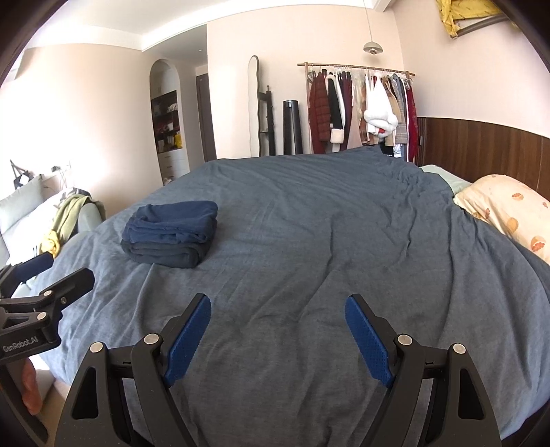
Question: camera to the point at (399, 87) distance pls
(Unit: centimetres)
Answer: 118

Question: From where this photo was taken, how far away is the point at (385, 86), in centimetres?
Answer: 121

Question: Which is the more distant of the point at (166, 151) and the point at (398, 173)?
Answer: point at (166, 151)

